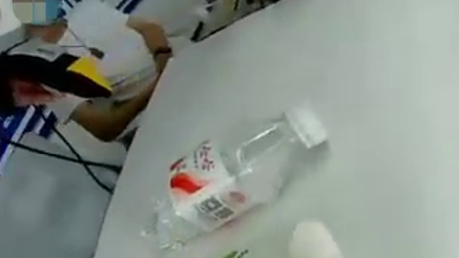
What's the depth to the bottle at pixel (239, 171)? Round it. About 19 centimetres from the camera.
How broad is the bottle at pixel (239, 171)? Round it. Just about 5 centimetres.
